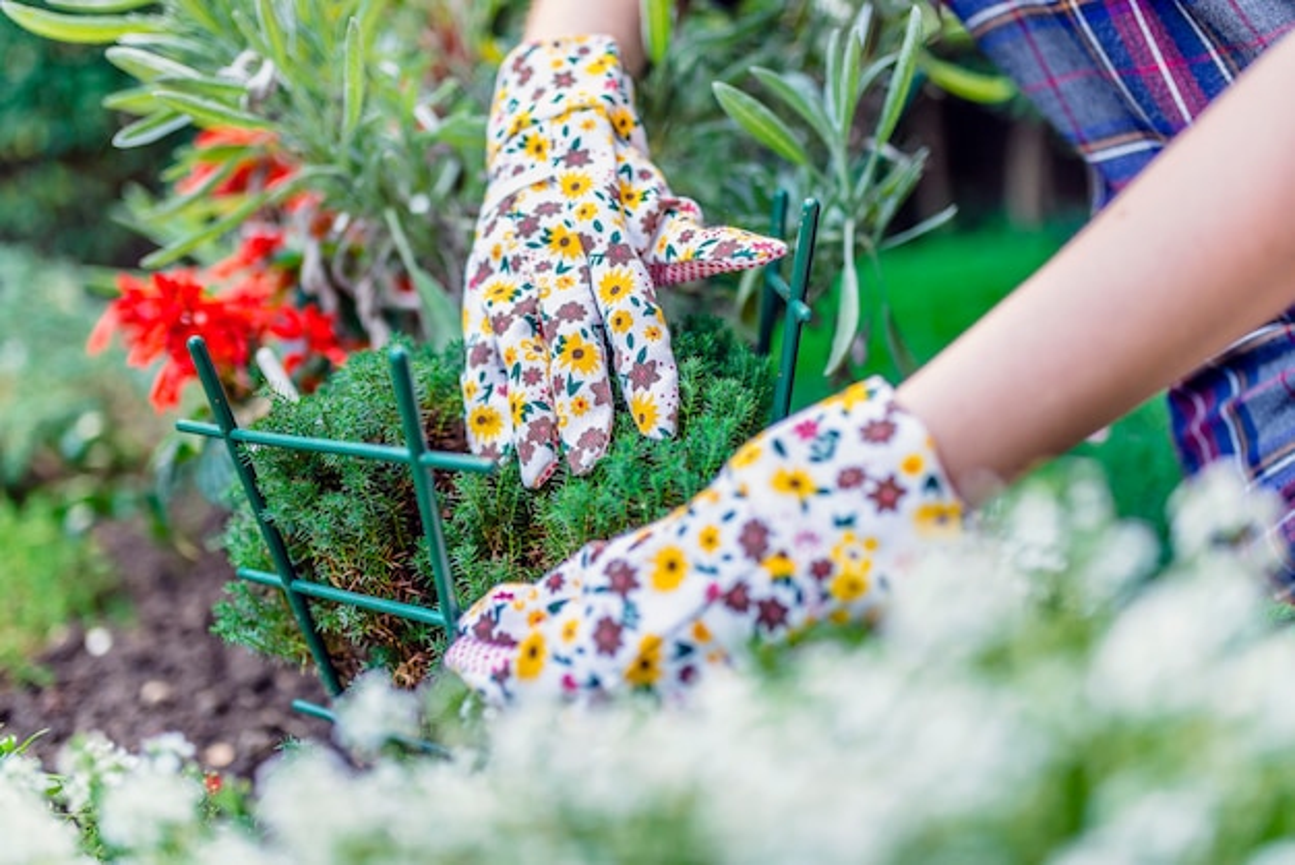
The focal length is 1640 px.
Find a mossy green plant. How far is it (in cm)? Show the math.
Pixel: (476, 508)
Endpoints: (216, 611), (770, 396)
Size in pixels = √((770 − 216)² + (611 − 396)²) = 594 px
True size ≈ 29.5 cm
Depth = focal length × true size ÷ size in pixels = 1640 × 29.5 ÷ 594 = 81.4 cm
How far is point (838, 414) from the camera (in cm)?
67.4
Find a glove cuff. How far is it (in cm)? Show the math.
Pixel: (559, 94)
Endpoints: (491, 114), (625, 73)
Size in pixels = √((625 − 491)² + (114 − 73)²) = 140 px
True size ≈ 7.8 cm
Depth = focal length × true size ÷ size in pixels = 1640 × 7.8 ÷ 140 = 91.4 cm
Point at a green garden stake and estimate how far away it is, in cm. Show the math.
Pixel: (259, 508)
Endpoints: (189, 338), (334, 694)
Size in pixels = √((334 − 189)² + (694 − 338)²) = 384 px
True size ≈ 18.8 cm
Depth = focal length × true size ÷ size in pixels = 1640 × 18.8 ÷ 384 = 80.3 cm
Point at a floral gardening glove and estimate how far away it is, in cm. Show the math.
Pixel: (727, 561)
Endpoints: (466, 681), (934, 458)
Size in pixels = √((934 − 466)² + (681 − 458)²) = 518 px
True size ≈ 21.1 cm
Depth = focal length × true size ÷ size in pixels = 1640 × 21.1 ÷ 518 = 66.8 cm
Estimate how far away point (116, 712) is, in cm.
122.0
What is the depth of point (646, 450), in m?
0.782
